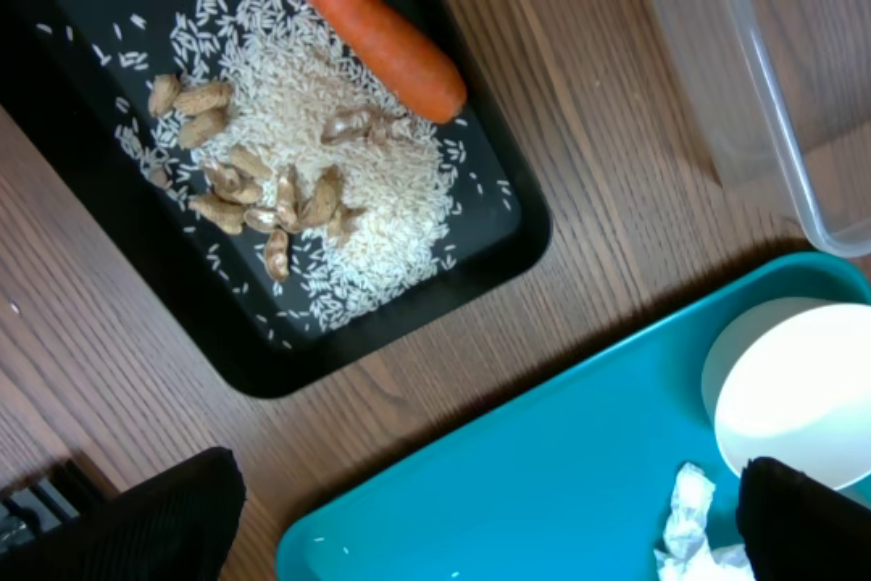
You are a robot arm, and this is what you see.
in-hand camera vertical offset from the gripper axis to the black tray near (44, 75) - 5.6 centimetres up
remaining TCP advance to the black tray near (44, 75) - 19.2 centimetres
the black tray near (44, 75) lateral side relative to the gripper - left
